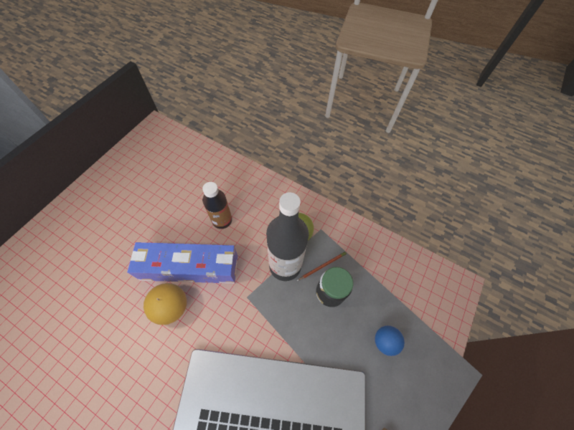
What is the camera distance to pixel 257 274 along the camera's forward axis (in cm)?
68.5

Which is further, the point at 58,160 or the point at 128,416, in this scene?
the point at 58,160

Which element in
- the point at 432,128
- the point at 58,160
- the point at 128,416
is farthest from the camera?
the point at 432,128

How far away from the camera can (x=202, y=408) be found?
0.55 m

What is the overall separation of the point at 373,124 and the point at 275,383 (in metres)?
1.63

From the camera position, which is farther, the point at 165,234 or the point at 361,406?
the point at 165,234

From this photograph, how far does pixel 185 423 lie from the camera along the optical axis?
540 millimetres

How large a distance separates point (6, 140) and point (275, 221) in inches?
45.70

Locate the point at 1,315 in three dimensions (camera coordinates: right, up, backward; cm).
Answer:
(-60.6, -21.4, -63.0)

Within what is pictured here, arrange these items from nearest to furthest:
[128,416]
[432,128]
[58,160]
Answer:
[128,416] < [58,160] < [432,128]

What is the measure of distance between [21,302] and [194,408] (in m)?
0.45

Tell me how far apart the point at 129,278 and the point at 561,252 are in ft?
6.21

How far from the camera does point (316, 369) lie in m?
0.59

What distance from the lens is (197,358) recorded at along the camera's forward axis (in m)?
0.59

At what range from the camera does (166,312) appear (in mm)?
576

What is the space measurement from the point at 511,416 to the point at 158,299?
0.87 meters

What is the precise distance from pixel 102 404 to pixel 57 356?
0.454 ft

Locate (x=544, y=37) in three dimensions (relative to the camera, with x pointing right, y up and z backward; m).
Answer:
(1.780, 1.225, -2.045)

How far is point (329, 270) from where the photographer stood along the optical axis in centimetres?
59.4

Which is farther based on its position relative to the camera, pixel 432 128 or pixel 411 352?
pixel 432 128

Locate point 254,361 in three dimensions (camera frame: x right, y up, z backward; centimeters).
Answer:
(-6.5, -29.2, -59.0)

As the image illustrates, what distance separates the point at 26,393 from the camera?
567mm

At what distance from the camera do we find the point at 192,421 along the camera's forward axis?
54.3cm
